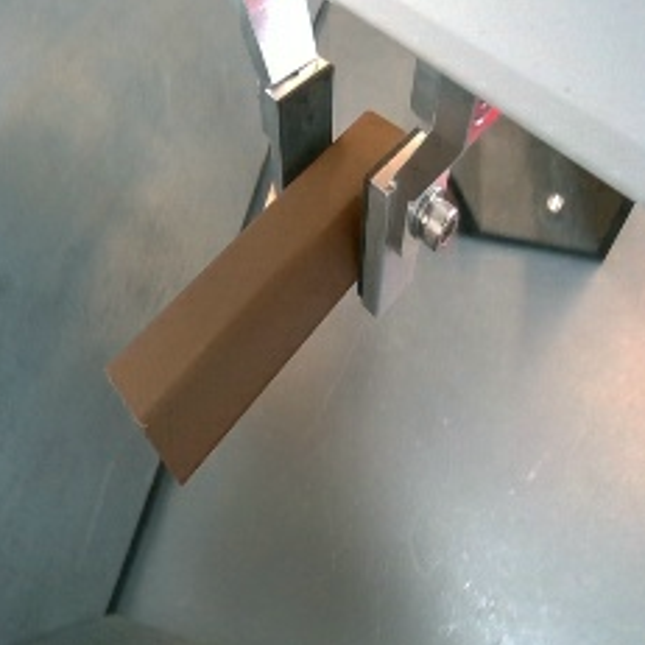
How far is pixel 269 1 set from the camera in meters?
0.12

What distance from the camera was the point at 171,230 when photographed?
0.24 m

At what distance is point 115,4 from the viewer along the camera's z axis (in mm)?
248

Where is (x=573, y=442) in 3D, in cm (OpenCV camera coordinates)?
(12.5, 4.5, 21.5)

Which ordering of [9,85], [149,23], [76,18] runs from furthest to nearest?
[149,23] > [76,18] > [9,85]

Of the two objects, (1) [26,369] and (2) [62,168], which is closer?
(1) [26,369]

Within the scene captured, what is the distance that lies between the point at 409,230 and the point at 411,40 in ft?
0.16

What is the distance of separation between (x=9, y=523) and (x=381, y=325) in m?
0.18

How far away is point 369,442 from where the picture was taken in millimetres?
216

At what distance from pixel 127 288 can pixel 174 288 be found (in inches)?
0.98

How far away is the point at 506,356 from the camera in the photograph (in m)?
0.24

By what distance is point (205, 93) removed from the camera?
10.98 inches

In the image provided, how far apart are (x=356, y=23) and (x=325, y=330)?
27.6 centimetres

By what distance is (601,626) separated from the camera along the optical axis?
17.7 centimetres

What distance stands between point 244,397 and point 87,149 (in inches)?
6.11

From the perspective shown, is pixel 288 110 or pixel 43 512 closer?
pixel 288 110

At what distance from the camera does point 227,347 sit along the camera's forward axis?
0.362 ft

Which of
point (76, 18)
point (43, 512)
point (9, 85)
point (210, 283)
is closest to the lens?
point (210, 283)

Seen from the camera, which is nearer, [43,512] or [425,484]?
[43,512]

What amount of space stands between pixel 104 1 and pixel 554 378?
29.3cm

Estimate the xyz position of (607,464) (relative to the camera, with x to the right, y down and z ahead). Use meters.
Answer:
(0.138, 0.052, 0.209)

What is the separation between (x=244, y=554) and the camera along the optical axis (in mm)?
192

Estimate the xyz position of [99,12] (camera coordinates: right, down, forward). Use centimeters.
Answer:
(-12.3, -12.8, 23.9)
